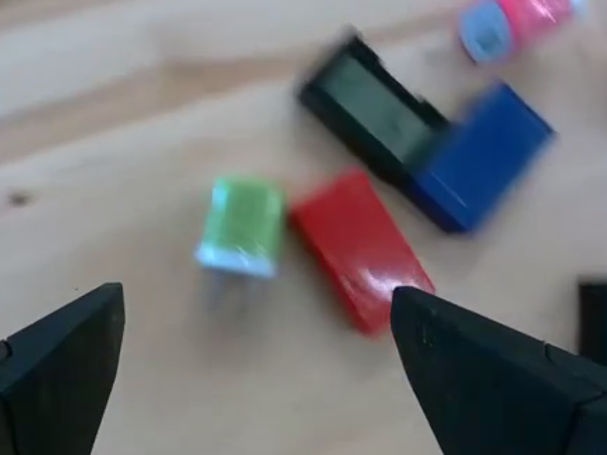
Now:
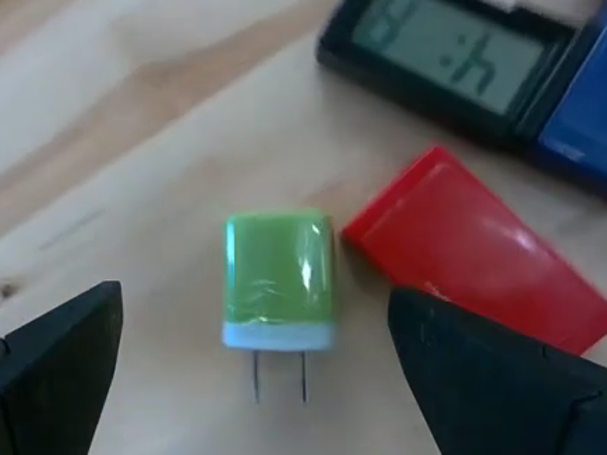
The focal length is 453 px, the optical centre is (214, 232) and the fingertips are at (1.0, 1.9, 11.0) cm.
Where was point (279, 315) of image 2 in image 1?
[247, 251]
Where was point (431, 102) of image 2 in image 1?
[362, 143]
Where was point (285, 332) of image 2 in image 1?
[249, 262]
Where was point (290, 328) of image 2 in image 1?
[253, 260]
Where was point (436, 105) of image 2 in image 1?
[364, 146]
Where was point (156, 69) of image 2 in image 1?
[178, 64]
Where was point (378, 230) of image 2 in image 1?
[313, 215]
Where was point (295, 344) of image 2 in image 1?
[256, 271]
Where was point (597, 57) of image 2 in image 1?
[456, 142]
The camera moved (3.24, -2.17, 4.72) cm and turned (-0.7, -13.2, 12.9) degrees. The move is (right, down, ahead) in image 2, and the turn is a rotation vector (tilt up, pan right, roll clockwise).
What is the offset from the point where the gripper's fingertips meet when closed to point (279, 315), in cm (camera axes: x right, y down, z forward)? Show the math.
Match in image 1: (247, 251)
Lens distortion: small
Corrected for the turn = (247, 251) rotated by (0.7, 13.2, -12.9) degrees = (358, 226)
Disparity in y = 226 - 315 = -89 px
Pixels from centre = 226 - 232 = -6 px
Depth = (focal length · move down - pixels from centre · move ahead) / disparity = (453 · (-2.17) - (-6) · 4.72) / (-89) = (-983.01 - (-28.32)) / (-89) = -954.69 / (-89) = 10.7 cm
Right of the camera = (x - centre x) · depth / focal length = (279 - 214) · 10.7 / 453 = 1.5 cm
Down from the camera = (y - centre y) · depth / focal length = (315 - 232) · 10.7 / 453 = 2.0 cm
From the fingertips = (right, down, depth) - fingertips = (1.5, 2.0, 10.7) - (1.0, 1.9, 11.0) = (0.5, 0.1, -0.3) cm
Would closing now pinch that exact spot? yes
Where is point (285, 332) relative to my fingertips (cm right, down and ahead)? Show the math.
Match in image 1: (249, 262)
Lens distortion: small
Corrected for the turn = (249, 262) rotated by (0.7, 13.2, -12.9) degrees = (362, 237)
Disparity in y = 237 - 332 = -95 px
Pixels from centre = 237 - 232 = 5 px
Depth = (focal length · move down - pixels from centre · move ahead) / disparity = (453 · (-2.17) - 5 · 4.72) / (-95) = (-983.01 - 23.6) / (-95) = -1006.61 / (-95) = 10.6 cm
Right of the camera = (x - centre x) · depth / focal length = (285 - 214) · 10.6 / 453 = 1.7 cm
Down from the camera = (y - centre y) · depth / focal length = (332 - 232) · 10.6 / 453 = 2.3 cm
From the fingertips = (right, down, depth) - fingertips = (1.7, 2.3, 10.6) - (1.0, 1.9, 11.0) = (0.7, 0.4, -0.4) cm
Would closing now pinch that exact spot? yes
